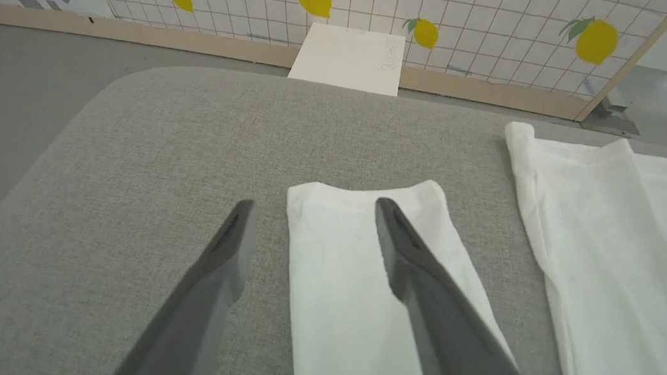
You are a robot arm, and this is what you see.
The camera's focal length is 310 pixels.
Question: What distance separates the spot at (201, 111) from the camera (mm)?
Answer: Approx. 269 mm.

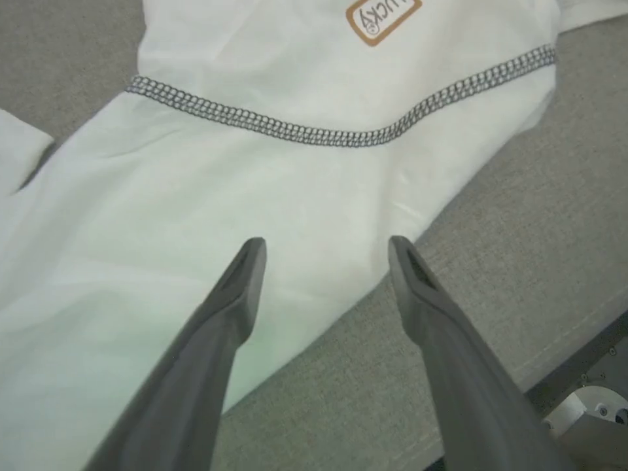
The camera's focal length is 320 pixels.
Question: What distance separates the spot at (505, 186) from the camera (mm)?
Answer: Approx. 165 mm.

